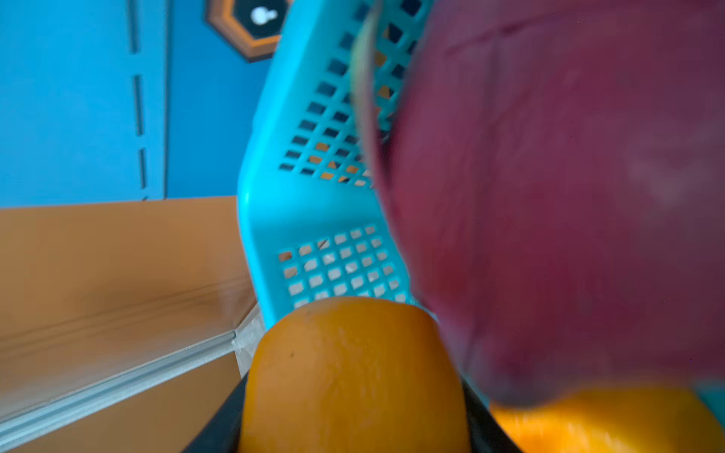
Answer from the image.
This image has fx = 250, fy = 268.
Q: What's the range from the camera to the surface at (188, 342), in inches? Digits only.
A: 23.1
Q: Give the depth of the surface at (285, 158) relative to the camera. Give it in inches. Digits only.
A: 5.7
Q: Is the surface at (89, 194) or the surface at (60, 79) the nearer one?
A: surface at (60, 79)
